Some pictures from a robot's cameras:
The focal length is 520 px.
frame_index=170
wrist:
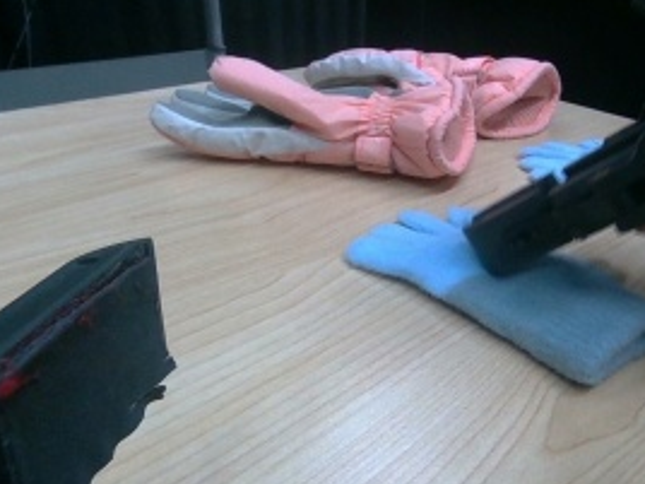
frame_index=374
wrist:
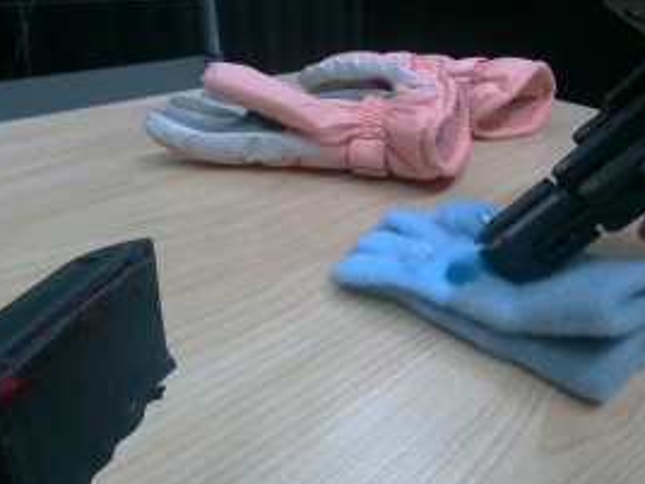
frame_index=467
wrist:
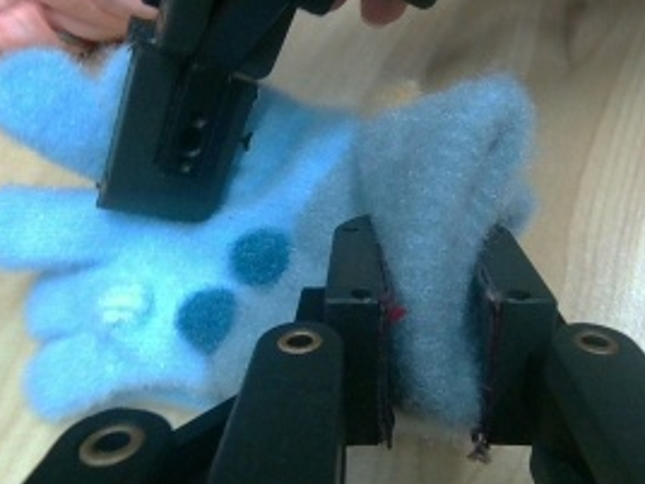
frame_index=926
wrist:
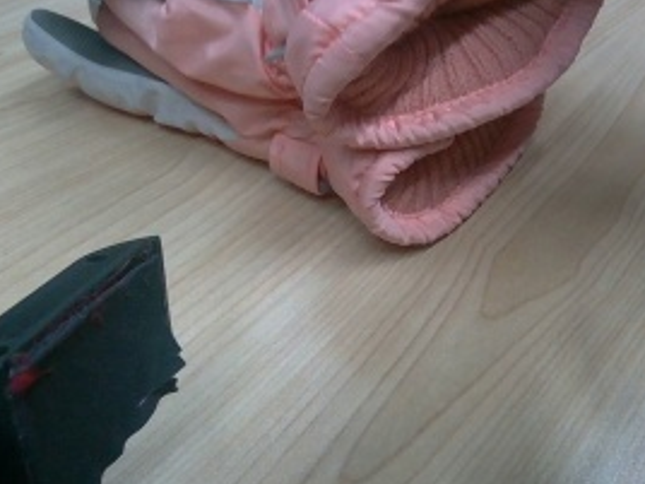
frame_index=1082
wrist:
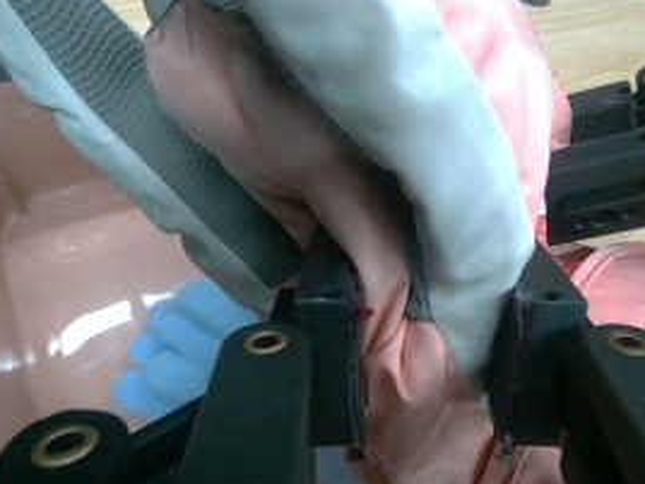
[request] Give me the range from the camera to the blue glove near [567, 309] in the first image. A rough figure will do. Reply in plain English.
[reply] The blue glove near [567, 309] in the first image lies at roughly 19 cm from the camera.
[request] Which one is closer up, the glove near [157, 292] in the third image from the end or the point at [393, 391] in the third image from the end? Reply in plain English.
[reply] Of the two, the glove near [157, 292] in the third image from the end and the point at [393, 391] in the third image from the end, the one nearest the camera is the point at [393, 391] in the third image from the end.
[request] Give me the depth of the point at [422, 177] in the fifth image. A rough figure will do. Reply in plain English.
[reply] The image puts the point at [422, 177] in the fifth image at a depth of 7 cm.
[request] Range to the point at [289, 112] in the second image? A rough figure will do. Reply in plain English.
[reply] Along the camera's viewing axis, the point at [289, 112] in the second image is 32 cm out.
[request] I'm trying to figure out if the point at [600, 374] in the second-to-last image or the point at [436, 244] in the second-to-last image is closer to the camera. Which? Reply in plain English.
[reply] Of the two, the point at [600, 374] in the second-to-last image and the point at [436, 244] in the second-to-last image, the one nearest the camera is the point at [600, 374] in the second-to-last image.
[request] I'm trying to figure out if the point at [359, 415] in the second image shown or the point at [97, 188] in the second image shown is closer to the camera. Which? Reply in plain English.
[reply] Depth-wise, of the point at [359, 415] in the second image shown and the point at [97, 188] in the second image shown, the nearer is the point at [359, 415] in the second image shown.
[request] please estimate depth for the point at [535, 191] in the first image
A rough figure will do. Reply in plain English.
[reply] From where the picture was taken, the point at [535, 191] in the first image is about 19 cm away.
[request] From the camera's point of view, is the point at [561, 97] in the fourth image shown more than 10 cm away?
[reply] yep
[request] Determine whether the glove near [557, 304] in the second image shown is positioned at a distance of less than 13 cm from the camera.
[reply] nope
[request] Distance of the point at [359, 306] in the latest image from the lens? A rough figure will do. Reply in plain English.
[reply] The camera sees the point at [359, 306] in the latest image at a depth of 8 cm.
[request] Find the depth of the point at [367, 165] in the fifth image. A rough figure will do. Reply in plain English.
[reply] The camera's distance to the point at [367, 165] in the fifth image comes out to 8 cm.
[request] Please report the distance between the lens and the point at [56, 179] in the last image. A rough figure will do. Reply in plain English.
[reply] From the lens, the point at [56, 179] in the last image is about 28 cm away.
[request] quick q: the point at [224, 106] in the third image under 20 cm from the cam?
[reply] yep
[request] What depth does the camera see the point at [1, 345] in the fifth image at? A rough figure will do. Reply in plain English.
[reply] The depth of the point at [1, 345] in the fifth image is 23 cm.
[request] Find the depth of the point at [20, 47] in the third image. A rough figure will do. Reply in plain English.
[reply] The z-distance from the camera to the point at [20, 47] in the third image is 20 cm.
